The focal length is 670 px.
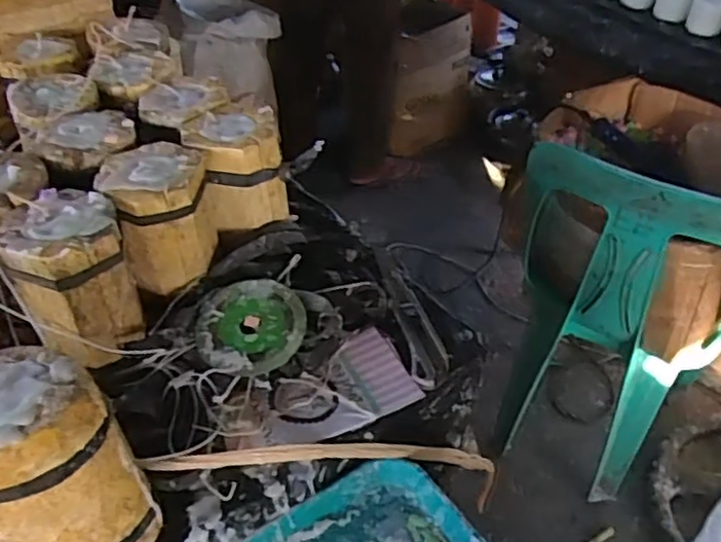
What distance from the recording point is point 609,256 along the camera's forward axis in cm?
96.8

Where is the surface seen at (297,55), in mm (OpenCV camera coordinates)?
(-168, -575, 1798)

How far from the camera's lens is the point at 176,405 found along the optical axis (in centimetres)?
55.8

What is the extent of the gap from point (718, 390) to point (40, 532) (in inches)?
56.91

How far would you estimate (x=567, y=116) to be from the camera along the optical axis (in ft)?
3.923

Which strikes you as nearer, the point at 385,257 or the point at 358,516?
the point at 358,516

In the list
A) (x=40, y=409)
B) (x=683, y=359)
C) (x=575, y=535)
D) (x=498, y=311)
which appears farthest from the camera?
(x=498, y=311)

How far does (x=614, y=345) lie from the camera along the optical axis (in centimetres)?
109.9

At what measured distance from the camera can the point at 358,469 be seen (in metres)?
0.555

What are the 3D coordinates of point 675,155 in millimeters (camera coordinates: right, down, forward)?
(553, -202, 1182)

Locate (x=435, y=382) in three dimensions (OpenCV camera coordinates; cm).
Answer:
(6.5, 9.6, 58.2)

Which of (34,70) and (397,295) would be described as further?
(34,70)

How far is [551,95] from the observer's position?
6.837 feet

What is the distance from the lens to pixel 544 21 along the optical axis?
1.367 m

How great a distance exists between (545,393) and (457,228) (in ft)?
1.821

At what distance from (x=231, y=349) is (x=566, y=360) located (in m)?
1.097

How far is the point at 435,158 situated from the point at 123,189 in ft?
5.191

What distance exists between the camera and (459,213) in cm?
187.7

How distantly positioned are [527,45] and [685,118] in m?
0.922

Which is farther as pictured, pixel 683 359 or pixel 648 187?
pixel 683 359

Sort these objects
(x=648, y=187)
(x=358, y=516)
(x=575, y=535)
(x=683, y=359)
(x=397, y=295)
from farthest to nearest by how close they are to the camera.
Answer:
(x=575, y=535) > (x=683, y=359) > (x=648, y=187) > (x=397, y=295) > (x=358, y=516)

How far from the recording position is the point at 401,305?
2.108 feet

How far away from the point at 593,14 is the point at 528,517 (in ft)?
3.175
